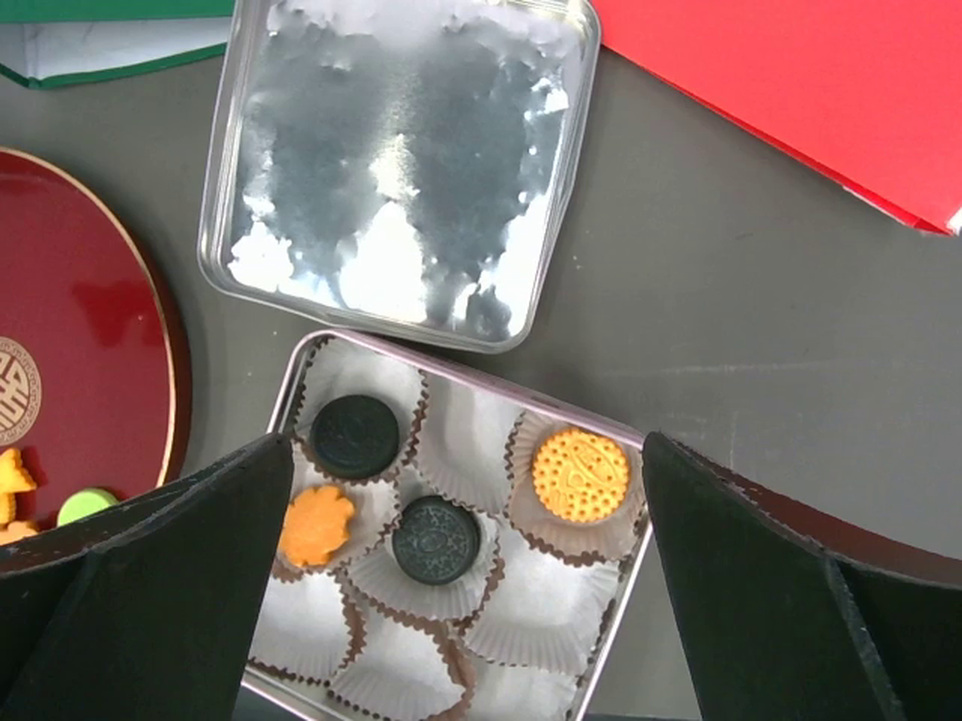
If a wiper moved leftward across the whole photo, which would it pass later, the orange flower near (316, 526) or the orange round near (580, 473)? The orange flower
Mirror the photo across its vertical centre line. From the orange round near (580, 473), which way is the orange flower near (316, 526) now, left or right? Right
